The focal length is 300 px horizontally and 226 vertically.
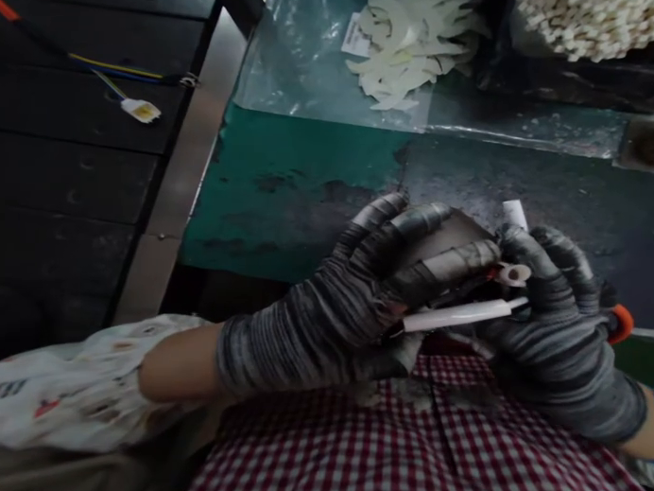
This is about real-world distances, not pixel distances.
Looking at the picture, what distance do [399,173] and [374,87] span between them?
0.392 feet

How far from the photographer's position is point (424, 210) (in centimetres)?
16.5

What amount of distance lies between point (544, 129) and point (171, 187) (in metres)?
0.395

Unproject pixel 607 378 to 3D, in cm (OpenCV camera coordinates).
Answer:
(16.3, 10.3, 14.9)

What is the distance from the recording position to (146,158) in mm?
349

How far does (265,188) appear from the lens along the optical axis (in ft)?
1.037

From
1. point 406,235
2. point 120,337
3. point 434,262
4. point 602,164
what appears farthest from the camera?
point 602,164

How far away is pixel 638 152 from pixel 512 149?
0.125 metres

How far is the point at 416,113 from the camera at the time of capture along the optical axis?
11.16 inches

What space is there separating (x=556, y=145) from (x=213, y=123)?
0.354 m

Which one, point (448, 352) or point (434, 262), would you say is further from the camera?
point (448, 352)

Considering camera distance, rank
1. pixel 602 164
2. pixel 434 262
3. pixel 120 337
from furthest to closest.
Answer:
pixel 602 164 → pixel 120 337 → pixel 434 262

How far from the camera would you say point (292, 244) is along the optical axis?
31.1 cm

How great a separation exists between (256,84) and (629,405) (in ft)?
1.495

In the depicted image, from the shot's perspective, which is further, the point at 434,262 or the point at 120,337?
the point at 120,337

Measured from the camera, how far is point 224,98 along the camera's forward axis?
1.054 feet

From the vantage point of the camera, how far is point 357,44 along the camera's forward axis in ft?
0.984

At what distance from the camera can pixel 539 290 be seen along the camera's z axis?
0.152 metres

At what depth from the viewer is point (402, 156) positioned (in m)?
0.291

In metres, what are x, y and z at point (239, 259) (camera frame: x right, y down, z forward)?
(-0.084, 0.018, 0.323)

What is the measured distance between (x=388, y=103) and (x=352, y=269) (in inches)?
9.65

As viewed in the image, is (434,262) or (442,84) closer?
(434,262)

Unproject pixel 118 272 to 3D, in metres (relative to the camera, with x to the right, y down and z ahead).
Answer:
(-0.213, 0.036, 0.358)
